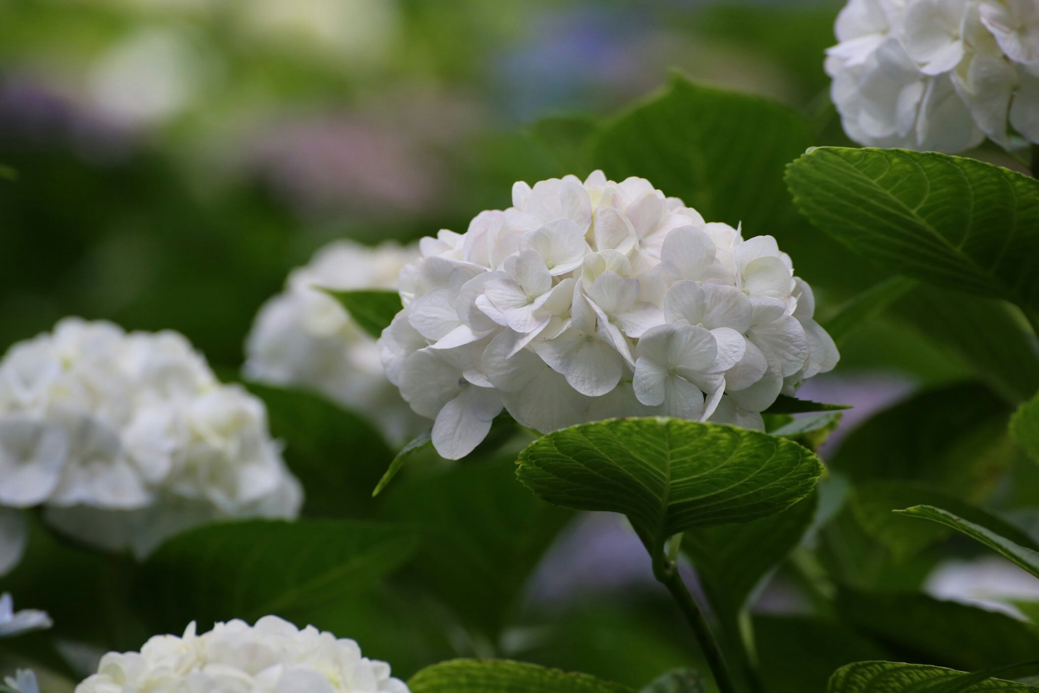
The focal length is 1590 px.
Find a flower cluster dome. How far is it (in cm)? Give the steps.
Pixel: (598, 314)
Edge pixels: (383, 333), (814, 308)
Apparent size = sqrt((814 - 383)^2 + (333 - 308)^2) = 432 px
Real size: about 14.7 cm
Depth = focal length * real size / apparent size = 1590 * 14.7 / 432 = 54.1 cm
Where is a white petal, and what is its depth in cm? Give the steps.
Pixel: (464, 422)
Edge pixels: (439, 454), (490, 389)
Apparent size = sqrt((490 - 439)^2 + (454 - 389)^2) = 83 px
Real size: about 2.9 cm
Depth = focal length * real size / apparent size = 1590 * 2.9 / 83 = 55.6 cm
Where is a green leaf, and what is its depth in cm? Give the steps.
Pixel: (668, 474)
Edge pixels: (519, 467), (818, 478)
Apparent size = sqrt((818 - 519)^2 + (478 - 467)^2) = 299 px
Real size: about 10.2 cm
Depth = focal length * real size / apparent size = 1590 * 10.2 / 299 = 54.2 cm
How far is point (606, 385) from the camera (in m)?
0.530
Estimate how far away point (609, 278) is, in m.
0.528
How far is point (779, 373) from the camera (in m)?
0.537
